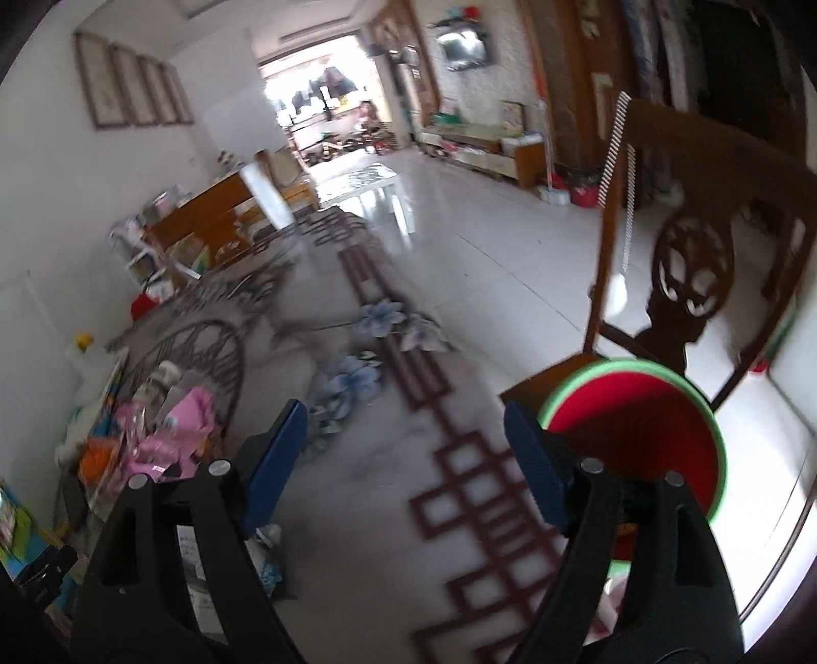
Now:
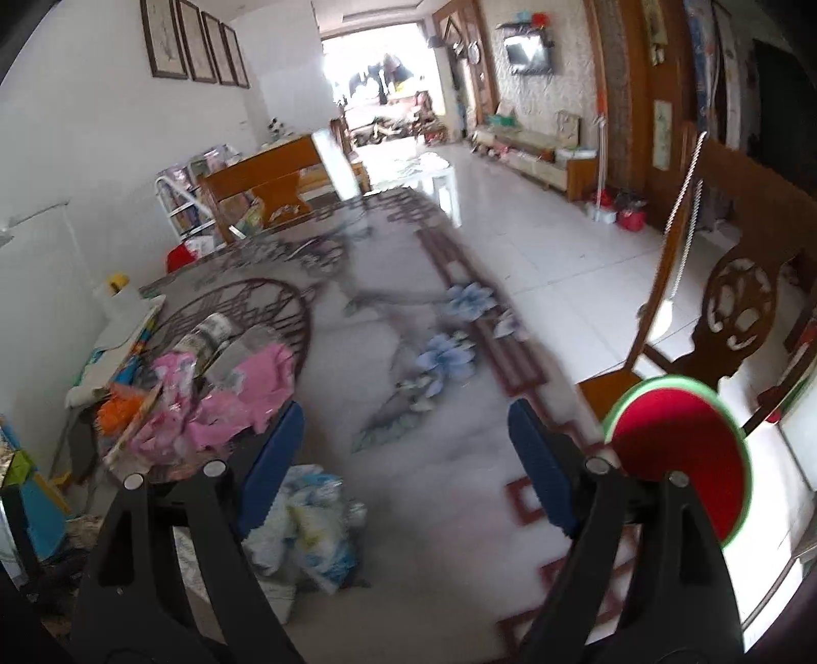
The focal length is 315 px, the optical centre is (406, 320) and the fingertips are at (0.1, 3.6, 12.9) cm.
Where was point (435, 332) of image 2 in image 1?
[346, 354]
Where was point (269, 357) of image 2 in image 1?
[194, 400]
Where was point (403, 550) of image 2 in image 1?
[319, 565]
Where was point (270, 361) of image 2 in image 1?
[196, 403]
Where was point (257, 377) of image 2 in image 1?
[186, 418]
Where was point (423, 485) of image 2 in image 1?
[332, 505]
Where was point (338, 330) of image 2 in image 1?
[265, 363]
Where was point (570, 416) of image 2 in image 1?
[474, 424]
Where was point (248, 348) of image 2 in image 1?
[185, 392]
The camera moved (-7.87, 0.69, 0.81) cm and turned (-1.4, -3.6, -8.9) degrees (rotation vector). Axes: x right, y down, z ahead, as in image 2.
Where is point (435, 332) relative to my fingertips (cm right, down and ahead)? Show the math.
Match in image 1: (346, 354)
Lens distortion: small
With the camera's turn undone = (346, 354) rotated by (1.4, 3.6, 8.9) degrees = (362, 338)
Disparity in x = 362 - 435 = -73 px
Pixels from centre = 362 - 406 = -44 px
Depth = (focal length * move right - pixels from centre * move ahead) / disparity = (315 * (-7.87) - (-44) * 0.81) / (-73) = (-2479.05 - (-35.64)) / (-73) = -2443.41 / (-73) = 33.5 cm
Right of the camera = (x - centre x) * depth / focal length = (435 - 406) * 33.5 / 315 = 3.1 cm
Down from the camera = (y - centre y) * depth / focal length = (332 - 320) * 33.5 / 315 = 1.3 cm
Offset = (right, down, depth) - fingertips = (3.1, 1.3, 33.5) - (0.1, 3.6, 12.9) = (3.0, -2.3, 20.6) cm
If I closed now, would that point be between the fingertips? no
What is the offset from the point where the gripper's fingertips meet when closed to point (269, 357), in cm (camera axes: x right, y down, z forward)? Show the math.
Match in image 1: (194, 400)
Lens distortion: too large to triangulate
Depth ≈ 24.6 cm
Right of the camera ≈ -11.5 cm
Down from the camera ≈ 3.1 cm
Offset = (right, down, depth) - fingertips = (-11.5, 3.1, 24.6) - (0.1, 3.6, 12.9) = (-11.6, -0.5, 11.7) cm
If I closed now, would that point be between the fingertips? no
